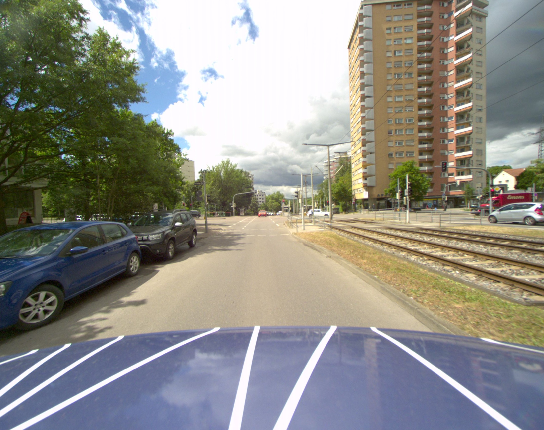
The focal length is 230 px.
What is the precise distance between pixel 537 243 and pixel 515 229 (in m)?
6.29

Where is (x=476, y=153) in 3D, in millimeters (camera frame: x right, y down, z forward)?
(51519, -15403, 60984)

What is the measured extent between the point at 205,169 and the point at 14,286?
74.3 metres

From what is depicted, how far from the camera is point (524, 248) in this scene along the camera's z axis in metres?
9.28

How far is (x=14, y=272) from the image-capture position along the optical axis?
2992mm

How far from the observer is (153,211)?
14.9 meters

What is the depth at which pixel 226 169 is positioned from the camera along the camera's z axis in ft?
197

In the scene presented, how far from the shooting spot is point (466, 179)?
56804mm

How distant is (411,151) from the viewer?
58.6 metres

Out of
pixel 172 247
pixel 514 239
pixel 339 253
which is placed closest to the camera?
pixel 172 247

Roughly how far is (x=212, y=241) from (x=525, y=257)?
12.2 metres

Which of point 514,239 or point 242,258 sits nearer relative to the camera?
point 242,258

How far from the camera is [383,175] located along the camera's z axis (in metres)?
58.7

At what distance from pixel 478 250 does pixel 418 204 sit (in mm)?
50033

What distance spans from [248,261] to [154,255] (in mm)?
2934

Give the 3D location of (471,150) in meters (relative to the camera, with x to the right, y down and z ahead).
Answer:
(45.90, -14.84, 55.67)

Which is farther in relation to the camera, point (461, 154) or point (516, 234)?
point (461, 154)

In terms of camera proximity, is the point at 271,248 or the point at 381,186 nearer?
the point at 271,248

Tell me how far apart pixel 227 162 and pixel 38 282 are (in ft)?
205

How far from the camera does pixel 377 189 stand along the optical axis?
59.0m

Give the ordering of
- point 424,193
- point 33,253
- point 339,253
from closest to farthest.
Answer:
point 33,253 < point 339,253 < point 424,193

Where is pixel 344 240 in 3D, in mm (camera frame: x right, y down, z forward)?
(3379, 1211, 11016)

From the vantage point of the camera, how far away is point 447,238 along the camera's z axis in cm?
1145
